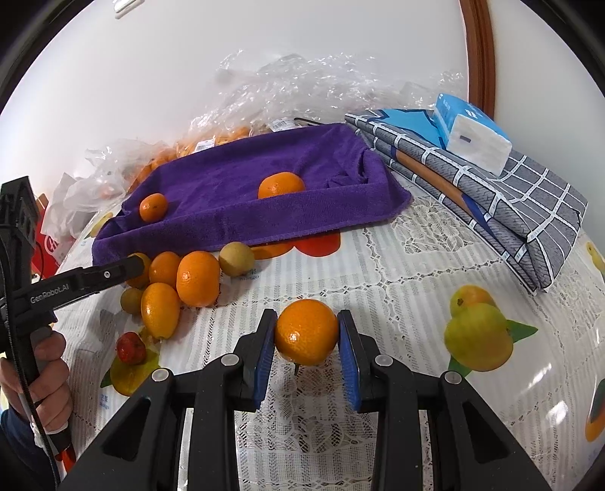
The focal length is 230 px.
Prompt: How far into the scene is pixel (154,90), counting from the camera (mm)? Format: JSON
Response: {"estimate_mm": 352}

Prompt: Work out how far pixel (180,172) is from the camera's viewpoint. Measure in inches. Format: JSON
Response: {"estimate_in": 13.0}

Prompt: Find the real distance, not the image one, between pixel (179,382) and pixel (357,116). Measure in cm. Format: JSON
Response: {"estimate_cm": 33.8}

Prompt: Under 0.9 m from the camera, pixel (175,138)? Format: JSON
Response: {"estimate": true}

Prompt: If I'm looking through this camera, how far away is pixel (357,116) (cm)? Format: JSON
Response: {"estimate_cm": 27.4}

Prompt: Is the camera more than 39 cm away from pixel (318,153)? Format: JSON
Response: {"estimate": false}

